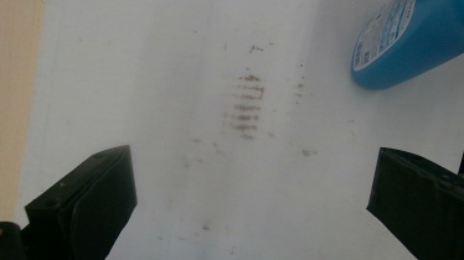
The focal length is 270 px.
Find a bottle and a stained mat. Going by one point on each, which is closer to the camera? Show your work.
Bottle: at (422, 42), depth ≈ 17.3 cm
Stained mat: at (168, 74), depth ≈ 31.6 cm
Comparison: 17.3 < 31.6
Closer: bottle
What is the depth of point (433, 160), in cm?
29.1
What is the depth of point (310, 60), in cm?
29.9
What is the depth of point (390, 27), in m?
0.20
